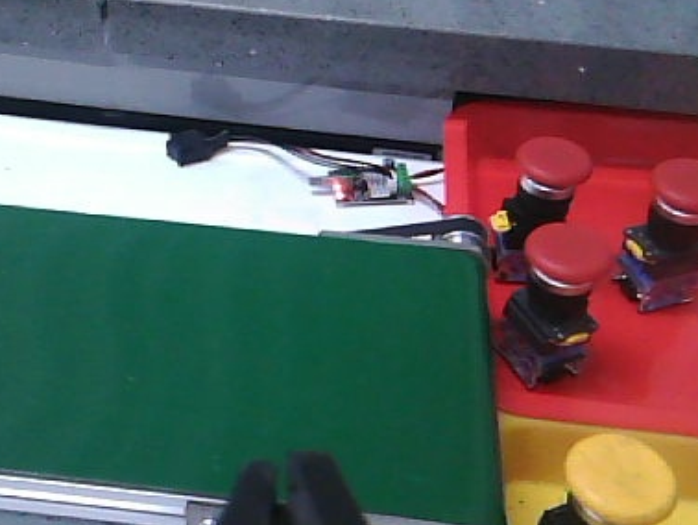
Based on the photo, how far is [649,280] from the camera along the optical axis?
482 mm

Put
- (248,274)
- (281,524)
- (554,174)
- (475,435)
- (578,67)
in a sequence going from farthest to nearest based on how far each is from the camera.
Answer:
1. (578,67)
2. (554,174)
3. (248,274)
4. (475,435)
5. (281,524)

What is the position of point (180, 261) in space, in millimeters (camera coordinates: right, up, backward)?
(-75, 0, -401)

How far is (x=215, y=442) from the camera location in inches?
12.91

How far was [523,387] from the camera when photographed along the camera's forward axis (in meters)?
0.451

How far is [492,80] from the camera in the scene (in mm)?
556

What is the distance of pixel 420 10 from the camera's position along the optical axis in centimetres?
55.6

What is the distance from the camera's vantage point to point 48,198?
21.42 inches

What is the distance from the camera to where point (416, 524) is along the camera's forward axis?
309 mm

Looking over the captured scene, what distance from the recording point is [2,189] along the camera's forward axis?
1.794 ft

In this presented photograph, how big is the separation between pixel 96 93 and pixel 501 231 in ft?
0.952

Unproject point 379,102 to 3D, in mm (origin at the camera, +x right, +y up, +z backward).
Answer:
(19, 102, -587)

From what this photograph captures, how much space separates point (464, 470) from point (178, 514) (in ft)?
0.337

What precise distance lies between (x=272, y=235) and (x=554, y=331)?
0.450 ft

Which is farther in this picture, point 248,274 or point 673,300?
point 673,300

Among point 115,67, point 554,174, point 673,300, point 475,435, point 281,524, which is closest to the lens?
point 281,524

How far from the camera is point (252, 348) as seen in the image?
36.5cm

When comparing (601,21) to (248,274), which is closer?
(248,274)

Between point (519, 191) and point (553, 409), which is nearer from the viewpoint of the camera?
point (553, 409)

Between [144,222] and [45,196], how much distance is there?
15.7 centimetres

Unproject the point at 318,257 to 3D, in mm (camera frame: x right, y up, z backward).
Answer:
(-14, 2, -411)

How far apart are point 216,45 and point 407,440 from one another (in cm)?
31.2

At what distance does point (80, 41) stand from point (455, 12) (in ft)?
0.754
